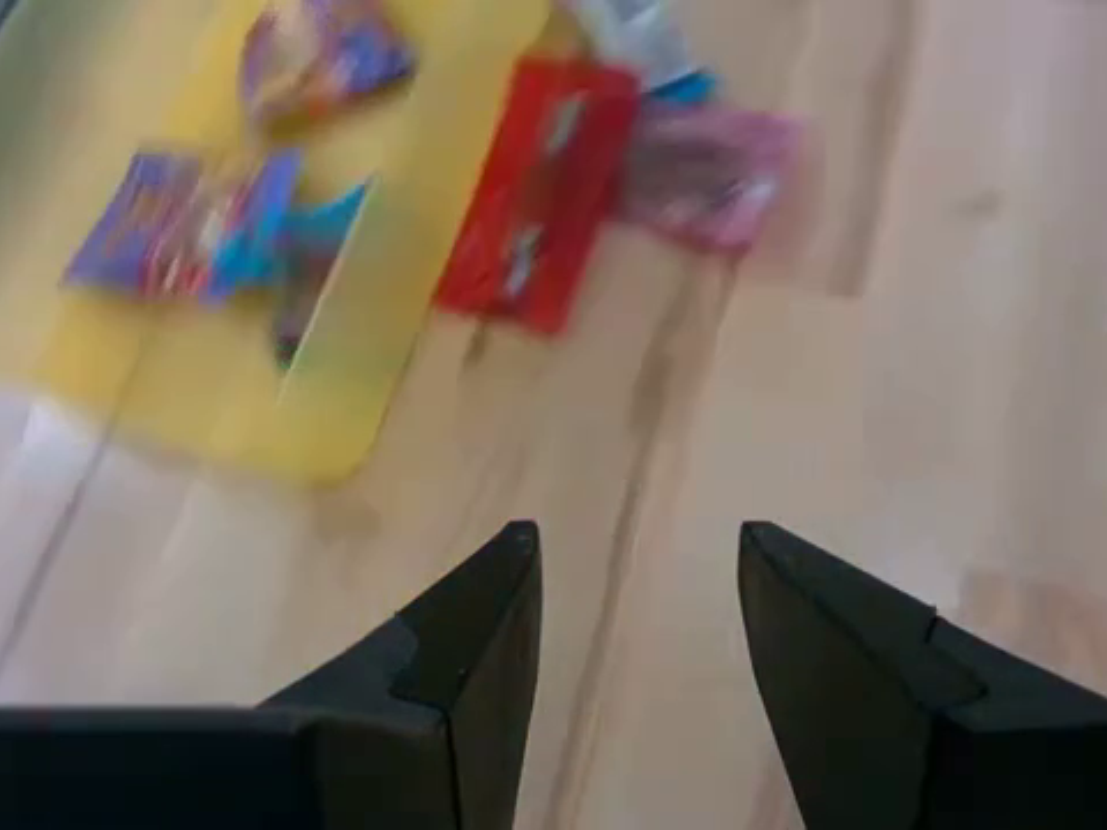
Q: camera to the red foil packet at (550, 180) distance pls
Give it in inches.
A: That's 10.8 inches.
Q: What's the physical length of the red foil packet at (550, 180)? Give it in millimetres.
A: I'd put the red foil packet at (550, 180) at 104 millimetres.
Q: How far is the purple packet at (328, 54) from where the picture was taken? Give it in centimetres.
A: It's 31.5 centimetres away.
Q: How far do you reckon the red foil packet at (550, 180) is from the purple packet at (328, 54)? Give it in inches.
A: Somewhere around 4.9 inches.
